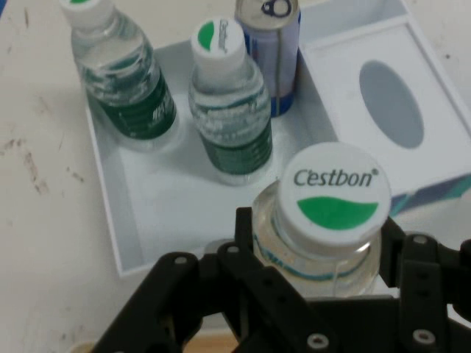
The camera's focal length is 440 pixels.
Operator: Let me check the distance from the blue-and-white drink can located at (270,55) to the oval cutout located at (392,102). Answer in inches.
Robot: roughly 4.2 inches
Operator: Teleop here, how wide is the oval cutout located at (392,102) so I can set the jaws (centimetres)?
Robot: roughly 3.9 centimetres
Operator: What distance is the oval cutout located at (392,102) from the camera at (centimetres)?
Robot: roughly 36.7 centimetres
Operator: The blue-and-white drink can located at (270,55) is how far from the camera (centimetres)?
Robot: roughly 35.7 centimetres
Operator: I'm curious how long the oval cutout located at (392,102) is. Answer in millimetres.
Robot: roughly 83 millimetres
